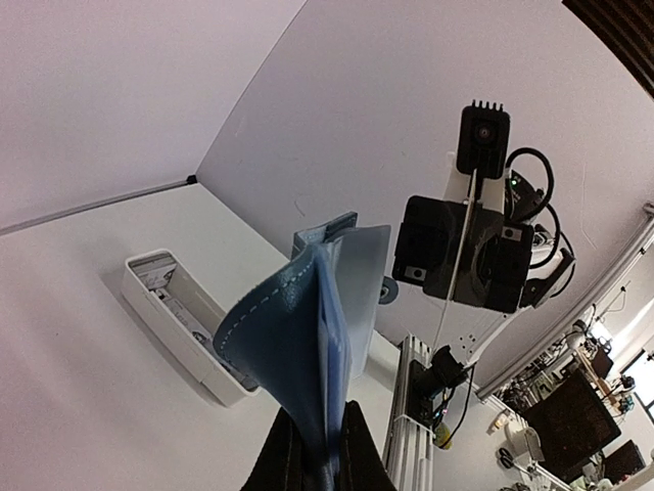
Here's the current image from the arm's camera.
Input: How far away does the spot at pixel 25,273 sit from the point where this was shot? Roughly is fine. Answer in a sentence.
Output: The spot at pixel 25,273 sits 38 centimeters from the camera.
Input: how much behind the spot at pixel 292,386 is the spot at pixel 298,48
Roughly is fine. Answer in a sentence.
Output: The range offset of the spot at pixel 298,48 beyond the spot at pixel 292,386 is 70 centimeters.
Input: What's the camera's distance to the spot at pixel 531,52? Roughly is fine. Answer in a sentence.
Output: The camera depth at the spot at pixel 531,52 is 63 centimeters.
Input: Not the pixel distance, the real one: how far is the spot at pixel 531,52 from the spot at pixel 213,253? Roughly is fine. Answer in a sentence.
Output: The vector from the spot at pixel 531,52 to the spot at pixel 213,253 has a length of 86 centimeters.
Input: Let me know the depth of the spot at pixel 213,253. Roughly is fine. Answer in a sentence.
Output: The range from the camera to the spot at pixel 213,253 is 71 centimeters.
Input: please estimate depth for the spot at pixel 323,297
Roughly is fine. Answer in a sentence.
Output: Measured from the camera, the spot at pixel 323,297 is 8 centimeters away.
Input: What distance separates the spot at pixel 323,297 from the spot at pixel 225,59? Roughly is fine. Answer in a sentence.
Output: Measured in 3D, the distance from the spot at pixel 323,297 to the spot at pixel 225,59 is 74 centimeters.
